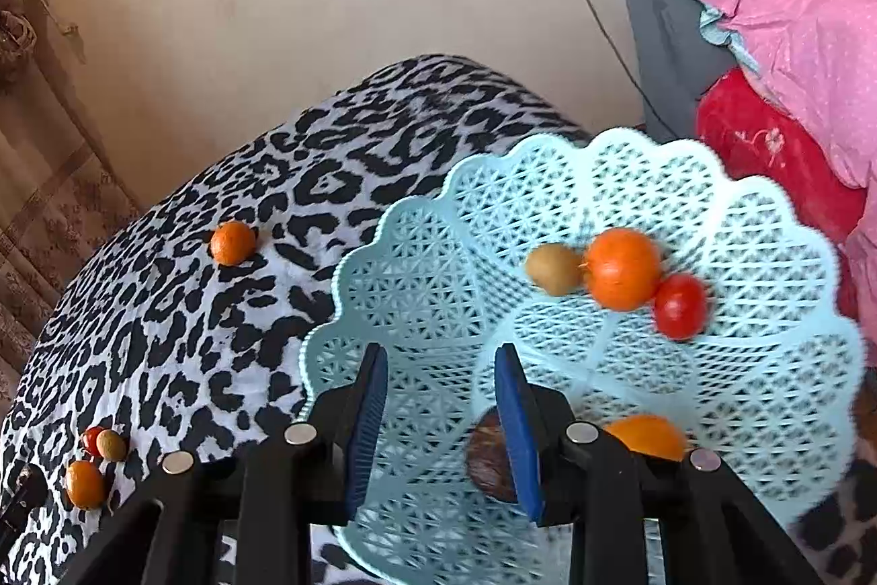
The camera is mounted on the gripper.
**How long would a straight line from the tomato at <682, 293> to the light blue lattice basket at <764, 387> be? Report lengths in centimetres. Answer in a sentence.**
The direct distance between the tomato at <682, 293> and the light blue lattice basket at <764, 387> works out to 5.5 centimetres.

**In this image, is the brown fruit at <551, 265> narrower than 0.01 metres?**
no

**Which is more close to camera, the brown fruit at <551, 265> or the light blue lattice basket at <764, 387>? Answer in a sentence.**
When the brown fruit at <551, 265> and the light blue lattice basket at <764, 387> are compared by distance to the camera, the closer is the light blue lattice basket.

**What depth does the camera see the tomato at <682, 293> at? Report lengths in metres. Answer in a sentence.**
From the viewpoint of this photo, the tomato at <682, 293> is 0.152 metres away.

